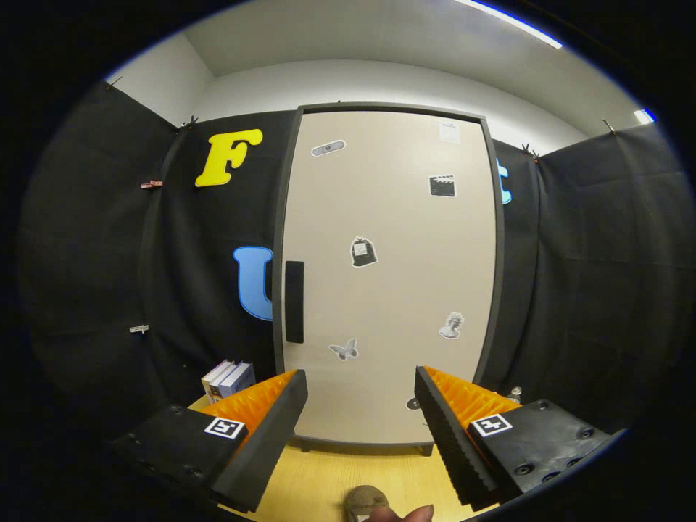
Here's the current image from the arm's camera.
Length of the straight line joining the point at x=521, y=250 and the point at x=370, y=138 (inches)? 38.3 inches
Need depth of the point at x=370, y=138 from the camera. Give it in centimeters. 36.2 centimeters
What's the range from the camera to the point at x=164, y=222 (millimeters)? 811 millimeters
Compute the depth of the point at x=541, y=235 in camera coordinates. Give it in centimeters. 82.4 centimeters
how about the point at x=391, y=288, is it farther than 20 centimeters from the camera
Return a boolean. True
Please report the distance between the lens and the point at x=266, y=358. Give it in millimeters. 819 millimeters
